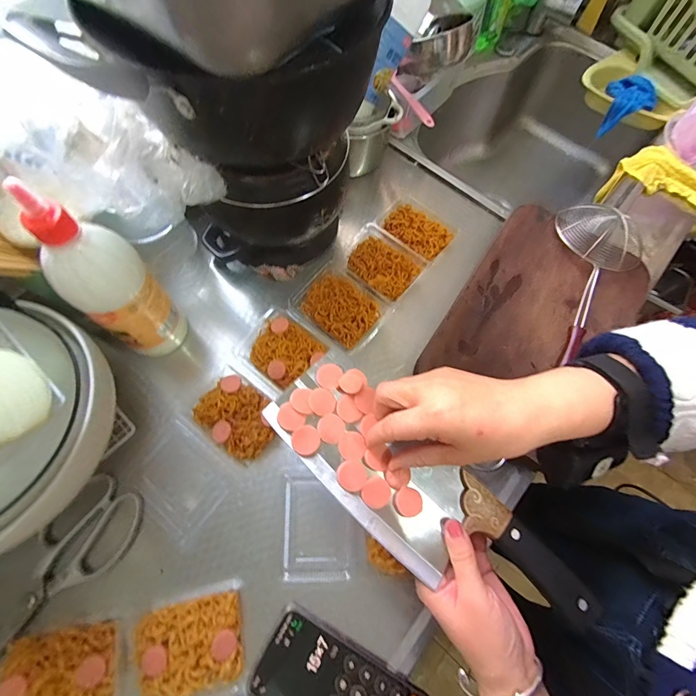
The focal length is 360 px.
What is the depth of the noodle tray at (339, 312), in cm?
48.1
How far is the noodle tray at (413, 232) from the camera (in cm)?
54.6
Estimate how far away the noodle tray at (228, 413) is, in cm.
41.8
